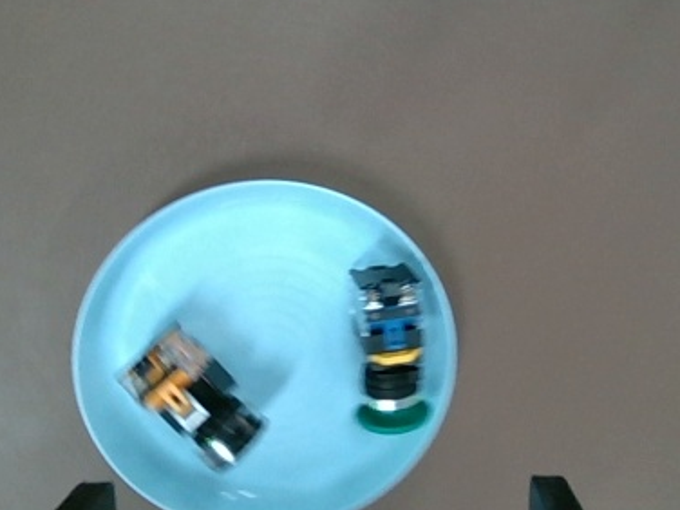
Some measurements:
How far does the camera sit from the point at (606, 279)? 37.4 cm.
Guess how far the point at (574, 42) is from the lens. 34.1 cm.
Could you work out the distance between the point at (606, 279) and the point at (406, 500)? 16.5 cm.
How far apart, point to point, are the point at (583, 311) and the point at (574, 42)? 14.3 cm.
